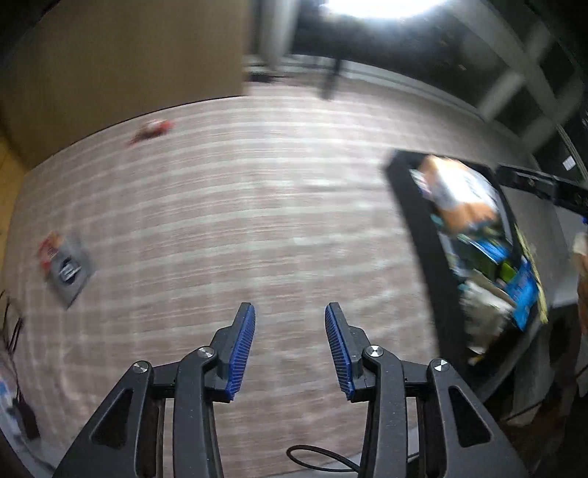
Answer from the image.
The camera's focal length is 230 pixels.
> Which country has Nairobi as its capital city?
Nairobi is the capital of Kenya.
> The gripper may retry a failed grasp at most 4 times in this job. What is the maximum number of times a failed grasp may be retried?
4 times
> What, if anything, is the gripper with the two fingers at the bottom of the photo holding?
It is not holding anything.
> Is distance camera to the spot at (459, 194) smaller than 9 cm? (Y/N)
N
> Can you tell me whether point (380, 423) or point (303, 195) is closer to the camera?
Point (380, 423), by the look of it.
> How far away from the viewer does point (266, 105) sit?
29.5 cm from the camera.
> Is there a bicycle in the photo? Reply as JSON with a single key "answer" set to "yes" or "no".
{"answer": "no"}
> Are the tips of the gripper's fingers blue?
Yes, they are blue.
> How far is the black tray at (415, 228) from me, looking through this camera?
That's 25.5 cm.
